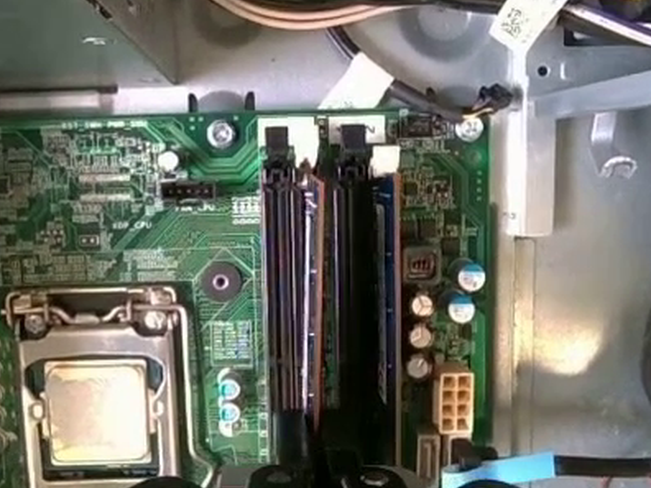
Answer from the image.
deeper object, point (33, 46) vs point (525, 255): point (525, 255)
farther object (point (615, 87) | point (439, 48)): point (439, 48)
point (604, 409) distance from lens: 0.229 meters
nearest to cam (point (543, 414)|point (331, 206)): point (331, 206)
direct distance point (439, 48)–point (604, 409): 0.133 meters
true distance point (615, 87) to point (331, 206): 0.072 meters
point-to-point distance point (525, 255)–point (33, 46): 0.160 meters
